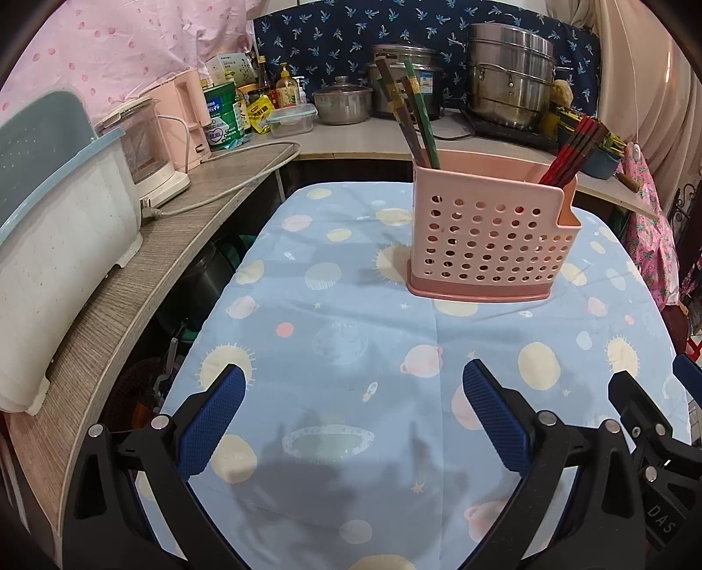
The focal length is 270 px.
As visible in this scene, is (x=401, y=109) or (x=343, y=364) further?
(x=343, y=364)

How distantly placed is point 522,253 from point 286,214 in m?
0.363

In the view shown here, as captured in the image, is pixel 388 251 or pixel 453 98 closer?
pixel 388 251

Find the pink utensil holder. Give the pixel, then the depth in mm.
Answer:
(487, 246), 234 mm

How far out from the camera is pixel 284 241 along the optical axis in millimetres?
384

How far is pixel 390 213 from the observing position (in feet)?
1.355

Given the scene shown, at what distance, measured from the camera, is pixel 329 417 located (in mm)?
209

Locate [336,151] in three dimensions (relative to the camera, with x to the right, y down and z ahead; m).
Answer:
(-0.035, -0.294, 0.547)

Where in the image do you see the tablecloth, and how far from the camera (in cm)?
(351,333), 26.7 cm

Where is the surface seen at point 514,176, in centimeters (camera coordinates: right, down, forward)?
(17.1, -11.3, 23.0)

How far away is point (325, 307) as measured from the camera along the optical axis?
0.292 meters

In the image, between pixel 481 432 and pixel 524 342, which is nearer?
pixel 481 432

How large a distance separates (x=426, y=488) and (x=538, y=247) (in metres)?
0.245

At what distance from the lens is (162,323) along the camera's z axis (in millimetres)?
490

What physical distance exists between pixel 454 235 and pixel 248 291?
24.5 centimetres

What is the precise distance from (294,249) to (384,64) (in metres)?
0.277

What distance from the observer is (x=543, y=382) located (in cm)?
20.1

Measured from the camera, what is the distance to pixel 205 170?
49.5cm

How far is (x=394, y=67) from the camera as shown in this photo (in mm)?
597
